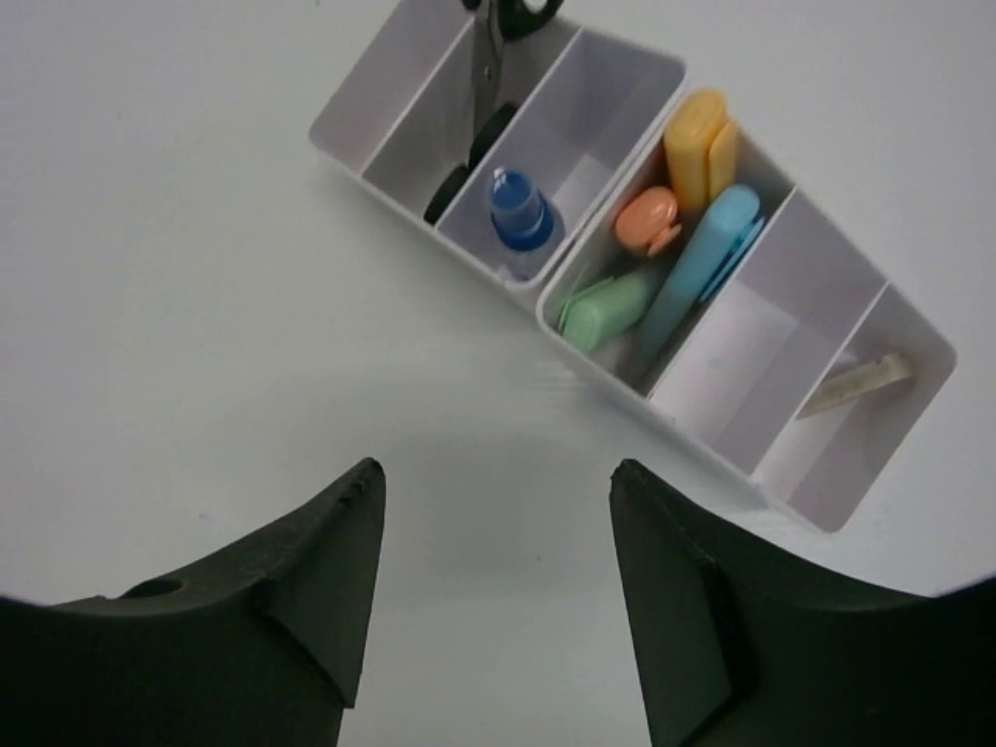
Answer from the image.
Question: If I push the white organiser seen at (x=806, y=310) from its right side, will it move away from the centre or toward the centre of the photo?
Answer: Toward the centre

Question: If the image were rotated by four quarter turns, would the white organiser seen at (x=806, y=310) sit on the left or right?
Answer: Right

